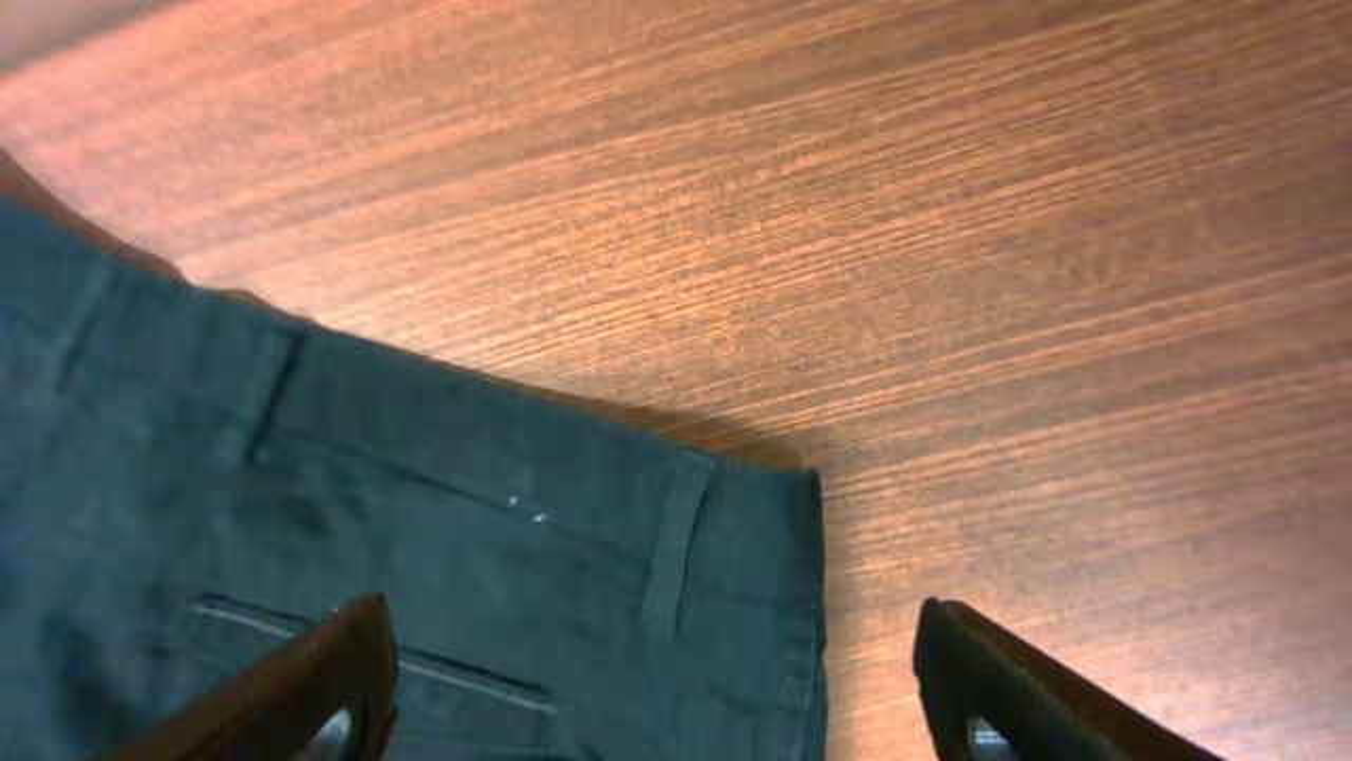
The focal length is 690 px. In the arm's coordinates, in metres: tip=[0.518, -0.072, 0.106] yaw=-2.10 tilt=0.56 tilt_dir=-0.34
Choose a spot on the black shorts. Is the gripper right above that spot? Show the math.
Black shorts: pixel (260, 472)
Where the gripper would land: (715, 536)
Error right in the image ~ -0.158 m
Error up in the image ~ 0.018 m
Image right, in the arm's axes = (cos(yaw), sin(yaw)) = (cos(-2.10), sin(-2.10)) = (-0.505, -0.863)
Image up, in the arm's axes = (-sin(yaw), cos(yaw)) = (0.863, -0.505)
Move = error right * image right + error up * image up = -0.158 * (-0.505, -0.863) + 0.018 * (0.863, -0.505) = (0.095, 0.127) m
Target = tip + move = (0.518, -0.072) + (0.095, 0.127) = (0.613, 0.055) m
Distance to move = sqrt(0.095**2 + 0.127**2) = 0.159 m
Lined up (within 0.02 m)? 0.159 >= 0.02, so no
